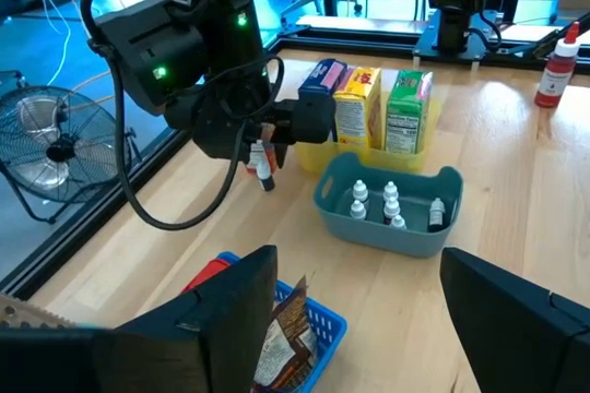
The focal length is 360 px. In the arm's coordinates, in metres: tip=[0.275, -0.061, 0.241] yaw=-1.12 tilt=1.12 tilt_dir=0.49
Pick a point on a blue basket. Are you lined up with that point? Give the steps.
Blue basket: at (328, 322)
Spot straight below the gripper: below the image
Gap right in the image ~ -0.024 m
Gap up in the image ~ 0.074 m
Image right, in the arm's axes = (cos(yaw), sin(yaw)) = (cos(-1.12), sin(-1.12)) = (0.436, -0.900)
Image up, in the arm's axes = (-sin(yaw), cos(yaw)) = (0.900, 0.436)
Move = gap right * image right + gap up * image up = -0.024 * (0.436, -0.900) + 0.074 * (0.900, 0.436) = (0.056, 0.054) m
New position = tip + move = (0.275, -0.061) + (0.056, 0.054) = (0.331, -0.007) m
Distance to move = sqrt(0.056**2 + 0.054**2) = 0.078 m
Lined up (within 0.02 m)? 0.078 >= 0.02, so no
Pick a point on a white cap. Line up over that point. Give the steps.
White cap: at (360, 191)
Spot straight below the gripper: below the image
Gap right in the image ~ 0.014 m
Gap up in the image ~ 0.237 m
Image right, in the arm's axes = (cos(yaw), sin(yaw)) = (cos(-1.12), sin(-1.12)) = (0.436, -0.900)
Image up, in the arm's axes = (-sin(yaw), cos(yaw)) = (0.900, 0.436)
Move = gap right * image right + gap up * image up = 0.014 * (0.436, -0.900) + 0.237 * (0.900, 0.436) = (0.219, 0.091) m
New position = tip + move = (0.275, -0.061) + (0.219, 0.091) = (0.494, 0.030) m
Distance to move = sqrt(0.219**2 + 0.091**2) = 0.237 m
Lined up before moving (within 0.02 m)? 0.237 >= 0.02, so no
